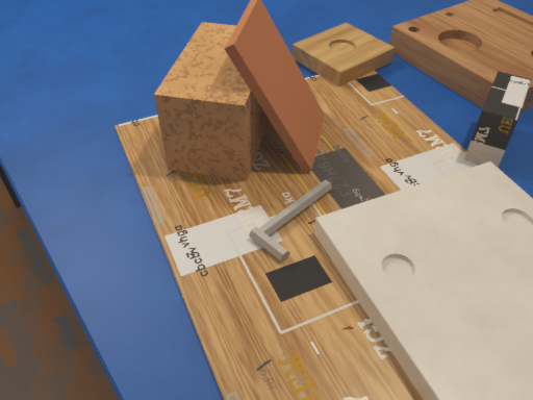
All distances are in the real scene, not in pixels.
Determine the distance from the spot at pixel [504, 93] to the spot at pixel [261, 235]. Around 22cm
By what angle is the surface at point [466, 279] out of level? Around 0 degrees
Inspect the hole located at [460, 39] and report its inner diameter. Around 4cm
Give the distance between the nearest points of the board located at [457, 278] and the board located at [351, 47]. Around 16cm
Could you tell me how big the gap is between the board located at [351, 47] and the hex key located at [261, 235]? Around 14cm
